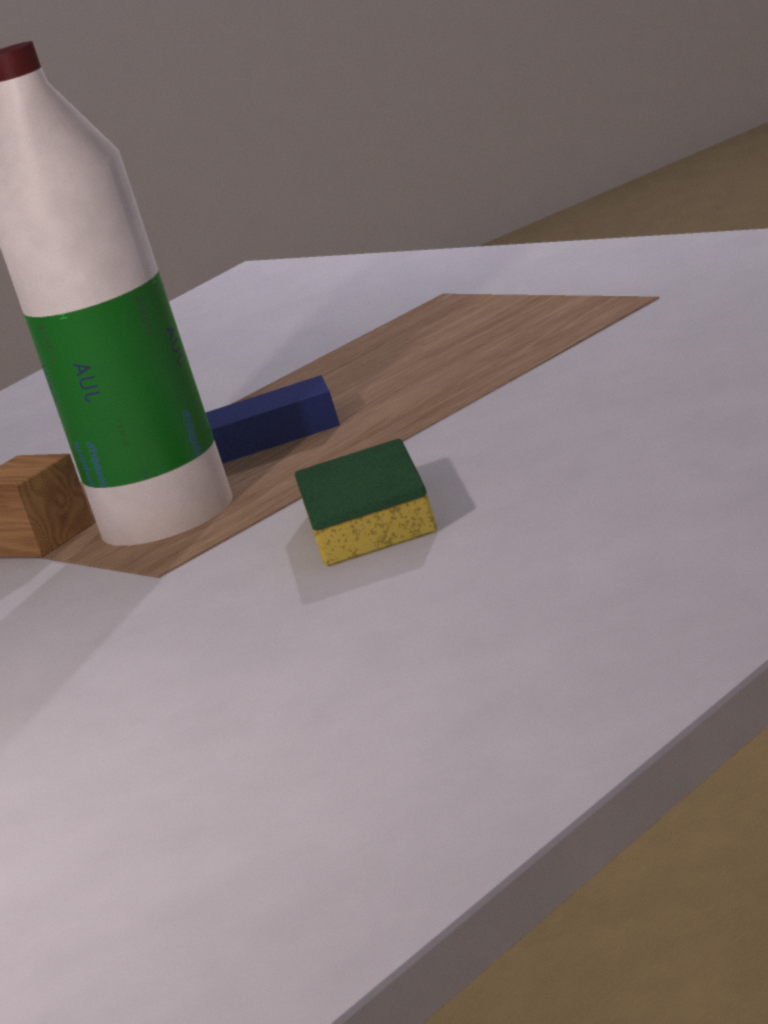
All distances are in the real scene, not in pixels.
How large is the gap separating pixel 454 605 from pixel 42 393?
2.509ft

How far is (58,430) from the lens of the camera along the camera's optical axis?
1.927 metres

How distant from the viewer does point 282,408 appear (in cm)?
171.5

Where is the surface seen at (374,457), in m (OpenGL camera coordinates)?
(-0.006, 0.033, -1.544)

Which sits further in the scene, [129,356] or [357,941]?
[129,356]

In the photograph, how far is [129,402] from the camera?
1.577 m

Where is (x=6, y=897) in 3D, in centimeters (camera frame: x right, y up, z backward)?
(-17.4, -17.8, -118.3)

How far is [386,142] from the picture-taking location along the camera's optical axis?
4718mm

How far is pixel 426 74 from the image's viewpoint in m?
4.735

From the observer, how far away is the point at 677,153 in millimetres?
5023

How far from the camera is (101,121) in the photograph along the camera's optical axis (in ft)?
14.600

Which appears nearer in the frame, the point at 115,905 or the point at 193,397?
the point at 115,905

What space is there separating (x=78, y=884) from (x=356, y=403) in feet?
2.125

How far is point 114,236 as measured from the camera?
5.100ft

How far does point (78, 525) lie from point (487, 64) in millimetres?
3261

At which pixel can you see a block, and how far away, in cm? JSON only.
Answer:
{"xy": [272, 419], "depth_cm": 171.6}

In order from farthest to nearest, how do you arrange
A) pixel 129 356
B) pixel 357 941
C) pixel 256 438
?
pixel 256 438
pixel 129 356
pixel 357 941

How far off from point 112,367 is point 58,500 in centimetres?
12.4
